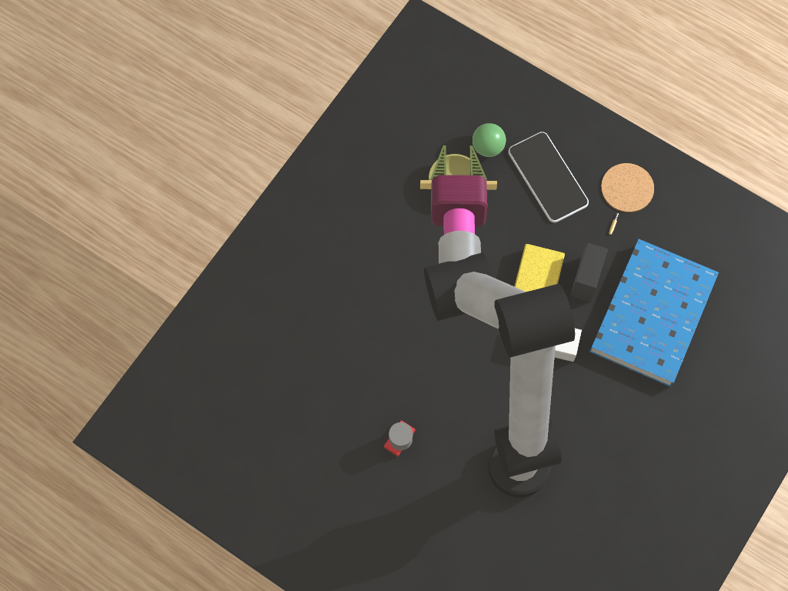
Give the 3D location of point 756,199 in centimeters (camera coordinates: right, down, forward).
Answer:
(61.2, -16.2, 219.0)

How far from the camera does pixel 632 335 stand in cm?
208.7

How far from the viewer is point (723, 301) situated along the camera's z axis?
83.96 inches

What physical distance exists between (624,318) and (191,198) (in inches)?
49.37

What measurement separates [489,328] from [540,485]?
275 millimetres

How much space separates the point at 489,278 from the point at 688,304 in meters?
0.58

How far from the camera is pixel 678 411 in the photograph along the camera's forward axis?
6.804 feet

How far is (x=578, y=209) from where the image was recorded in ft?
7.15

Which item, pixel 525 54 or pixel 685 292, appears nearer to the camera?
pixel 685 292

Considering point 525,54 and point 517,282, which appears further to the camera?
point 525,54

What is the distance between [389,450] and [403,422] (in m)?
0.06

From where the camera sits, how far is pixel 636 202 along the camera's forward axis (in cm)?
218.6

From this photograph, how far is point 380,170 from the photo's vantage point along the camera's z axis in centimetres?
221.3

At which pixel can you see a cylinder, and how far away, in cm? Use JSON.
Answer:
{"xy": [400, 435], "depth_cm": 201.3}

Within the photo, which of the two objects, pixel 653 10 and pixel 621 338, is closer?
pixel 621 338

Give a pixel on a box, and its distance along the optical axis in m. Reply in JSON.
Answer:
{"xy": [589, 272], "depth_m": 2.076}

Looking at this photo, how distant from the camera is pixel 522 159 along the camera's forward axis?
86.92 inches

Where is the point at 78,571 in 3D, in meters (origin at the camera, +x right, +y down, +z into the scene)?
(-0.661, 0.578, 2.723)

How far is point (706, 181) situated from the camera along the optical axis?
220.1 centimetres
